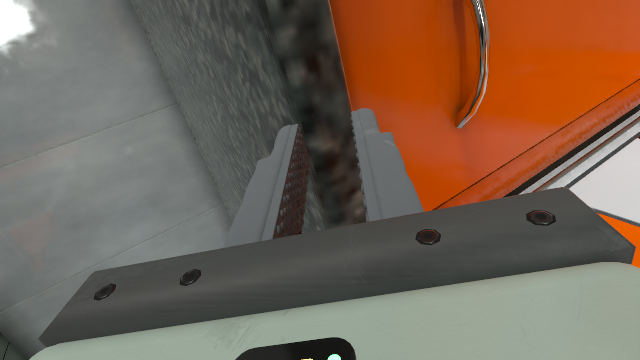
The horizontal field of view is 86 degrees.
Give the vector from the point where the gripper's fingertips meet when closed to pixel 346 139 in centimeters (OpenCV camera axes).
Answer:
(1.2, -0.4, 4.3)

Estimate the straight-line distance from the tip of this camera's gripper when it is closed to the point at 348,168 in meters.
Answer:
0.06

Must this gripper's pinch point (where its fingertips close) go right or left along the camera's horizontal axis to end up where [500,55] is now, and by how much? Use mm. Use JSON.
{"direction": "right", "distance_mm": 154}

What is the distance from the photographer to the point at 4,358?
0.76 meters

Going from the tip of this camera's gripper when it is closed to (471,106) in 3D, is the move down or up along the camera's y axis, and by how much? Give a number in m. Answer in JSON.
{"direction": "up", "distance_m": 0.038}

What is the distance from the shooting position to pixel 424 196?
31.5cm

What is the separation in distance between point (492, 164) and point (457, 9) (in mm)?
159

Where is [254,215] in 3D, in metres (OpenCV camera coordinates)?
(-0.021, 0.011, 0.110)

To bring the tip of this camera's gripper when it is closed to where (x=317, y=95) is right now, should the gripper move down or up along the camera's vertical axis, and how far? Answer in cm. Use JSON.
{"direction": "up", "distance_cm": 2.8}

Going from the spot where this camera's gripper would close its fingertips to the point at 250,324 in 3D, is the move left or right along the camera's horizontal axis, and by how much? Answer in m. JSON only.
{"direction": "left", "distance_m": 0.017}

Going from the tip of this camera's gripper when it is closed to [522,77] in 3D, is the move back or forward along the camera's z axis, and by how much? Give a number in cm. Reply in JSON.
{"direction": "forward", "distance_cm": 14.7}

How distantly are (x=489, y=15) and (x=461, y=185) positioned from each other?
150mm

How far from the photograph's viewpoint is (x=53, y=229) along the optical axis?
771 mm

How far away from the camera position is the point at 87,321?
2.77 inches

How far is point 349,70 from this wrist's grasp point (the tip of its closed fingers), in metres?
0.07

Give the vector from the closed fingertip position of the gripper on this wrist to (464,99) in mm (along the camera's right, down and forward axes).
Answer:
(120, -48, 117)

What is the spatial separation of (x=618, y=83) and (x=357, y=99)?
1.292 ft

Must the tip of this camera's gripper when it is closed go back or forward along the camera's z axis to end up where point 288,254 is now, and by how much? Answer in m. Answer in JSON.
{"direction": "back", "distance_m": 0.111}

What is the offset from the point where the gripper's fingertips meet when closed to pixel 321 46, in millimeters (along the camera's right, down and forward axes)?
(-4, -54, 14)

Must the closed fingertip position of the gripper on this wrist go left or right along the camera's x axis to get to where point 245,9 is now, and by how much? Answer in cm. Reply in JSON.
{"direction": "left", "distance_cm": 4.9}
